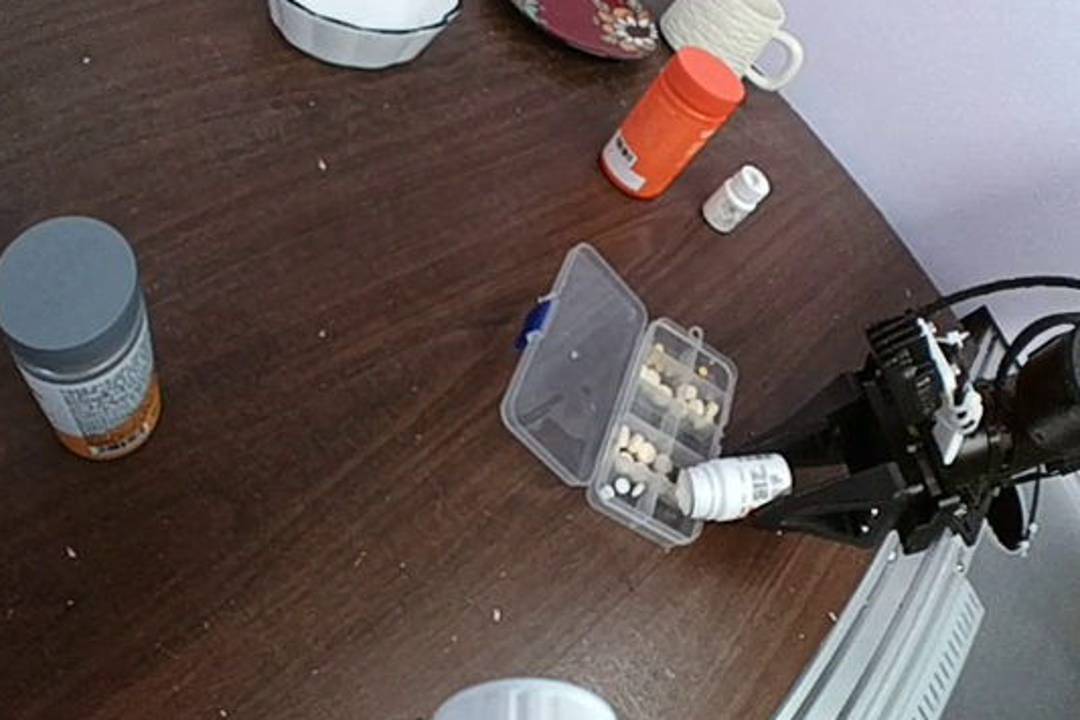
I'm wondering whether the small white plastic bottle seen at 720,489 is less wide than 8 cm.
yes

Depth check: which is nearer the camera, the white vial seen at 732,201 or the small white plastic bottle seen at 720,489?
Closer: the small white plastic bottle

